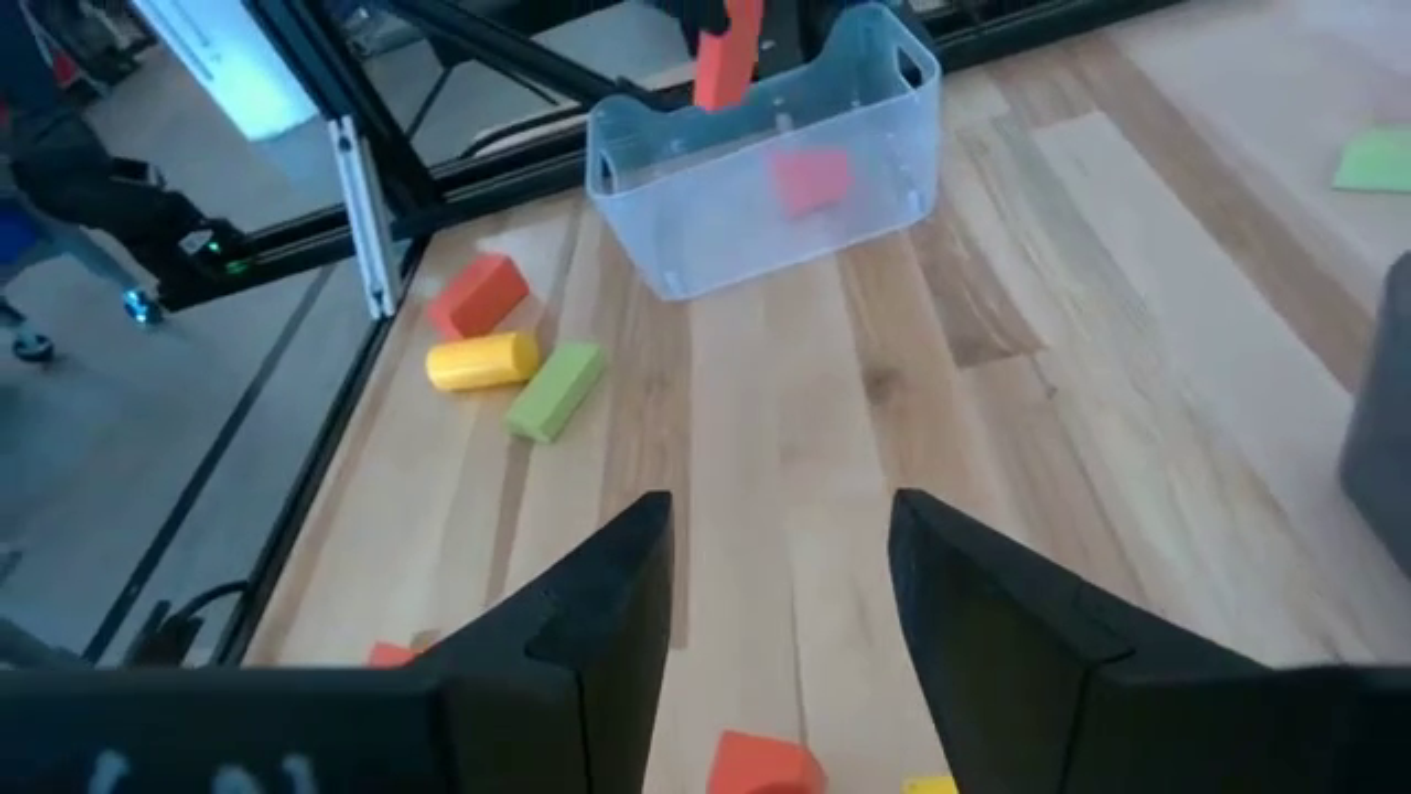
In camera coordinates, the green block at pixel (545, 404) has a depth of 38.0 cm.
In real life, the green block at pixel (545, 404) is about 6.2 cm long.
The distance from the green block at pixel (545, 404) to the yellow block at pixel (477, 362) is 6.1 cm.
